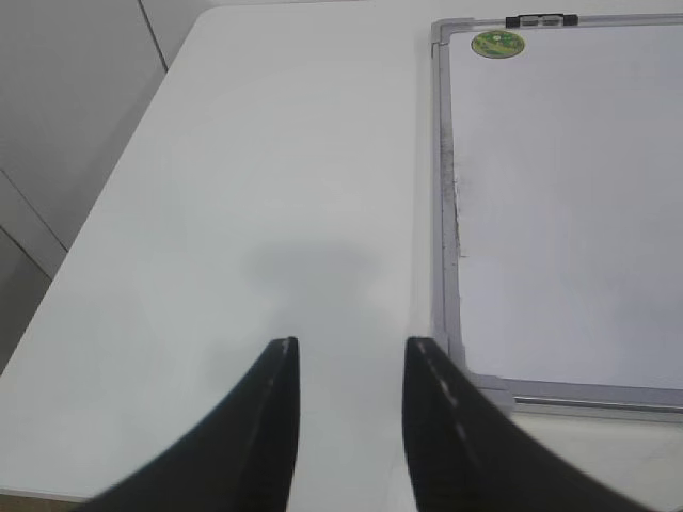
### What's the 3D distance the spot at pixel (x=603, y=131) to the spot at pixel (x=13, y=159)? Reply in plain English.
Approximately 59.8 centimeters.

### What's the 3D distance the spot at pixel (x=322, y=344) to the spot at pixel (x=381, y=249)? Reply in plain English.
Approximately 9.1 centimeters.

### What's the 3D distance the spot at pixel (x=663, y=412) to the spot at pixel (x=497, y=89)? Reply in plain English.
Approximately 32.0 centimeters.

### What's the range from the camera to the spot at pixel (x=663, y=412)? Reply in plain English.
About 30.3 centimeters.

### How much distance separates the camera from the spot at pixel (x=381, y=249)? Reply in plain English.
40.5 centimeters.

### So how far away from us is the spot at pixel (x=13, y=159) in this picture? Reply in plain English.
The depth is 58.1 centimeters.

